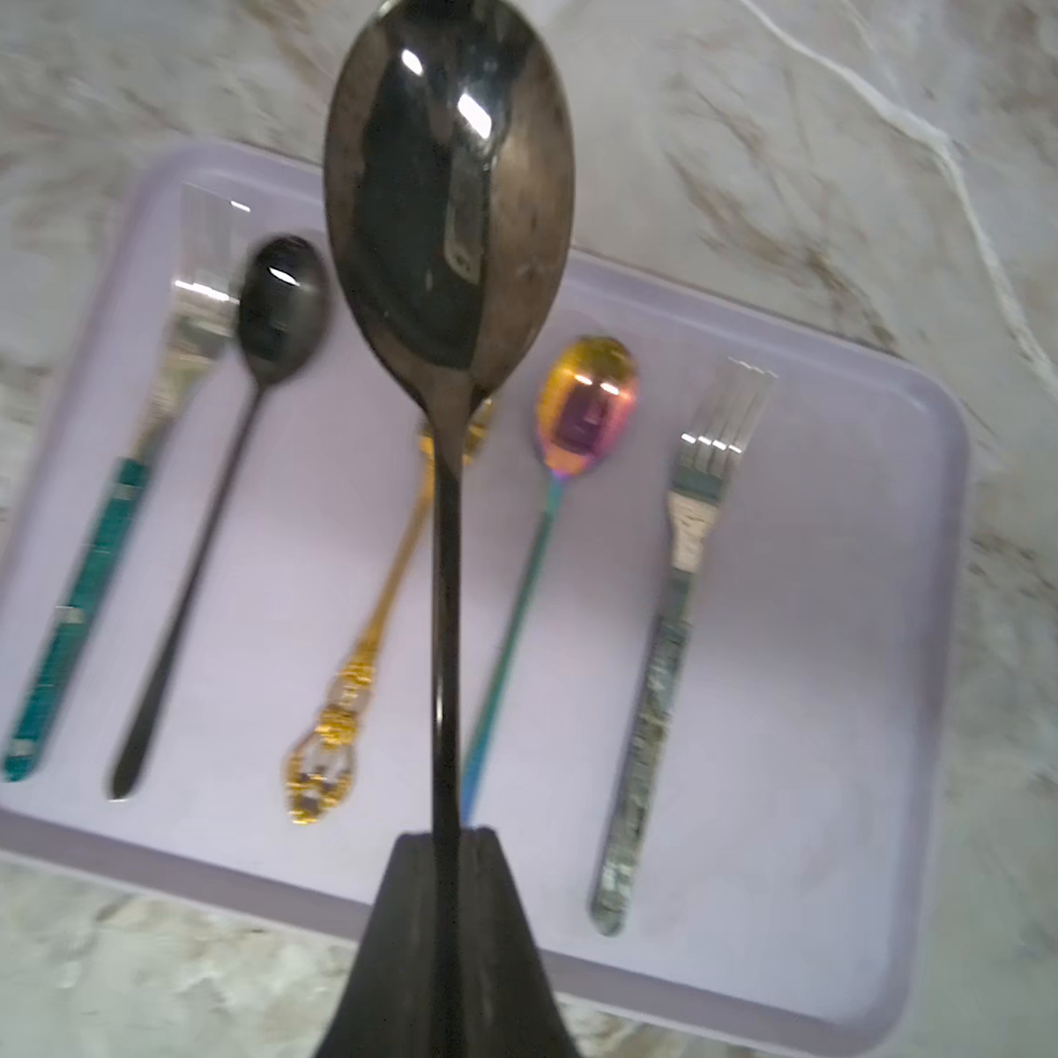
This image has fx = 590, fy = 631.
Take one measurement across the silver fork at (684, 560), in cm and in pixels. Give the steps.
Real size ≈ 22.3 cm
Edges: (591, 897), (740, 362)
Size in the image = √((740 - 591)² + (897 - 362)²) = 555 px
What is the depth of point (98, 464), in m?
0.237
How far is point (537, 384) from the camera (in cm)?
25.9
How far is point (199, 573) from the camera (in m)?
0.234
